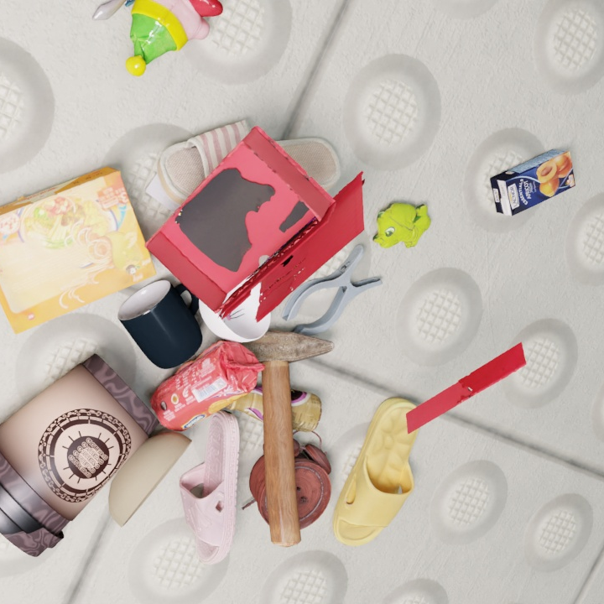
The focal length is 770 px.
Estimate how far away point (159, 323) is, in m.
1.012
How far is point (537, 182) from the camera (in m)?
1.202
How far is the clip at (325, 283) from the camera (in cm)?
116.3
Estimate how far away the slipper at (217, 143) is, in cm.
103.0
